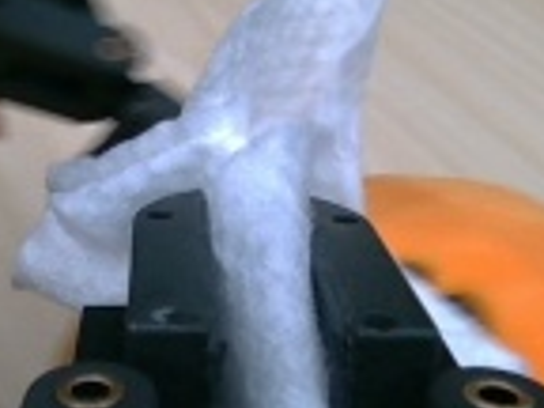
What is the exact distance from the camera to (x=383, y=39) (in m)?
0.352

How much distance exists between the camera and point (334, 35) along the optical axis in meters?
0.134

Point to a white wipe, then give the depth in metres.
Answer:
(289, 103), 0.126 metres

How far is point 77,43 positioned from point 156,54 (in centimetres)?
18.7

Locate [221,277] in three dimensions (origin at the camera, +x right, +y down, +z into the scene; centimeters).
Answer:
(-0.6, 0.8, 9.3)

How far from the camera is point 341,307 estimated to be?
82 mm

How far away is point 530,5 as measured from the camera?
394 mm

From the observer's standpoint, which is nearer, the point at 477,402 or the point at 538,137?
the point at 477,402

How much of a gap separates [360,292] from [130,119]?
0.225 feet

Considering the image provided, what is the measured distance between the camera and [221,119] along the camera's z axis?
0.122 meters

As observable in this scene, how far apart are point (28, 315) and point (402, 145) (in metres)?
0.151

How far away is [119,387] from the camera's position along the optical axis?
70mm

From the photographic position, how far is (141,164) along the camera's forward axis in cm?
11.7

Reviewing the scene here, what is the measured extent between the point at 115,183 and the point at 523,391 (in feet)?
0.208

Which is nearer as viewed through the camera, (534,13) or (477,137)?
(477,137)

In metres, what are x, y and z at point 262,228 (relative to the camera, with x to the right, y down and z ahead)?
(-0.001, 0.003, 0.096)

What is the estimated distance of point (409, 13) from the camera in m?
0.370
